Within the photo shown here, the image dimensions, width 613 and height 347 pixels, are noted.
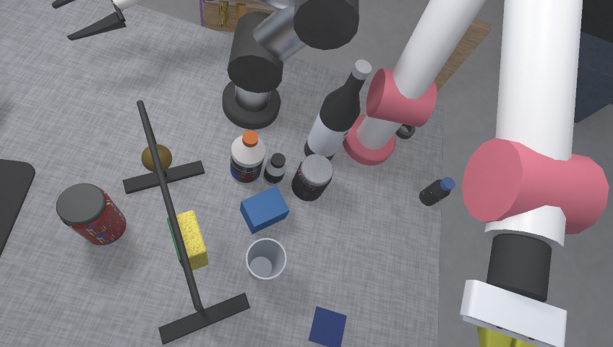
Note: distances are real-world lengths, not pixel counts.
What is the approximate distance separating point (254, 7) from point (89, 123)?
1801 mm

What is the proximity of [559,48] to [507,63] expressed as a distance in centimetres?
5.0

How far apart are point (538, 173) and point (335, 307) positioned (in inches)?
18.52

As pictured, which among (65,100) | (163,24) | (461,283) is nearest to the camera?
(65,100)

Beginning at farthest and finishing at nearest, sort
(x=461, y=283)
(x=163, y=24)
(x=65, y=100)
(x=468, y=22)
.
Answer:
(x=461, y=283)
(x=163, y=24)
(x=65, y=100)
(x=468, y=22)

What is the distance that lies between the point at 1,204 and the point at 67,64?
34.9 centimetres

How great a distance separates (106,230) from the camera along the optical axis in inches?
23.56

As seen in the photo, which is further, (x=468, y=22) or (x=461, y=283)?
(x=461, y=283)

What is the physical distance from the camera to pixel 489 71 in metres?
2.512

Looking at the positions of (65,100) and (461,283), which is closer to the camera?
(65,100)

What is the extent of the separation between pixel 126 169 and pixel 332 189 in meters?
0.451

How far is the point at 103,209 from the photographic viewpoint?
21.88 inches

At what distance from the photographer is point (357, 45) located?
2321 millimetres

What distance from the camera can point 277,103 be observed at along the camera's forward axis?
840 millimetres

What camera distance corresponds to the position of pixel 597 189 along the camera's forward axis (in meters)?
0.381

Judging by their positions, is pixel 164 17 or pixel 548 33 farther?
pixel 164 17

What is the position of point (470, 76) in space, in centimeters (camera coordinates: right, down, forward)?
(116.4, -69.1, 244.4)

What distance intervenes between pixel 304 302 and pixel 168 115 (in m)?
0.519

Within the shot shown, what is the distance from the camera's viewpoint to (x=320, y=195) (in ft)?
2.578

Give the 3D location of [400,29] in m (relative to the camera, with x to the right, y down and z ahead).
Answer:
(0.678, -1.045, 2.490)

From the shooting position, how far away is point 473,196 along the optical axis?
1.431 ft

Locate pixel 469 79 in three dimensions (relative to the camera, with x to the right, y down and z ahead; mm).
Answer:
(1151, -661, 2426)

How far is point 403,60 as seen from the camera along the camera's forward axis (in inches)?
25.28
